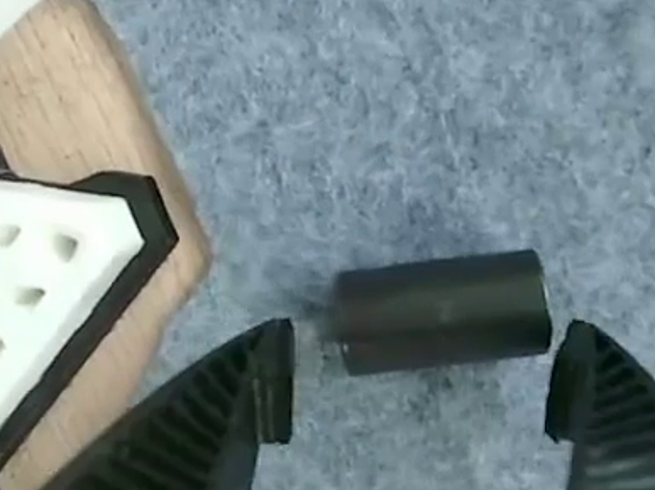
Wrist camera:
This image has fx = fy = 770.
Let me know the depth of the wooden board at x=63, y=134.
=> Maybe 14.1 cm.
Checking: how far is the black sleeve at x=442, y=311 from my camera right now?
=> Estimated at 12.3 cm.
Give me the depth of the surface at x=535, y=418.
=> Its depth is about 13.7 cm.
